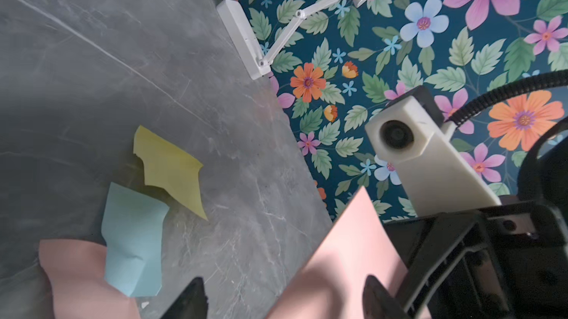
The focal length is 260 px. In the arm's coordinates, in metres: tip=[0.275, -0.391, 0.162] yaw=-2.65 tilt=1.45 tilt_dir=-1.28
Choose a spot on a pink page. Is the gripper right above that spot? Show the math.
Pink page: pixel (335, 270)
Where the gripper would land: (289, 288)
Offset right in the image ≈ 0.005 m
Offset up in the image ≈ 0.004 m
Image right, in the arm's axes = (cos(yaw), sin(yaw)) = (cos(-2.65), sin(-2.65)) = (-0.882, -0.472)
Image up, in the arm's axes = (-sin(yaw), cos(yaw)) = (0.472, -0.882)
Move = offset right · image right + offset up · image up = 0.005 · (-0.882, -0.472) + 0.004 · (0.472, -0.882) = (-0.003, -0.006) m
Goal = tip + move = (0.275, -0.391) + (-0.003, -0.006) = (0.272, -0.397) m
Distance to move = √((-0.003)² + (-0.006)²) = 0.007 m
Lined up (within 0.02 m)? 0.007 < 0.02, so yes
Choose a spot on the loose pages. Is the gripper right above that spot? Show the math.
Loose pages: pixel (133, 241)
Where the gripper would land: (289, 288)
Offset right in the image ≈ 0.005 m, after correcting for the viewing angle (in raw pixels, the point is left of the landing spot)
Offset up in the image ≈ 0.065 m
Image right, in the arm's axes = (cos(yaw), sin(yaw)) = (cos(-2.65), sin(-2.65)) = (-0.882, -0.472)
Image up, in the arm's axes = (-sin(yaw), cos(yaw)) = (0.472, -0.882)
Move = offset right · image right + offset up · image up = 0.005 · (-0.882, -0.472) + 0.065 · (0.472, -0.882) = (0.026, -0.060) m
Goal = tip + move = (0.275, -0.391) + (0.026, -0.060) = (0.301, -0.451) m
Distance to move = √(0.026² + (-0.060)²) = 0.065 m
Lined up (within 0.02 m)? 0.065 ≥ 0.02, so no
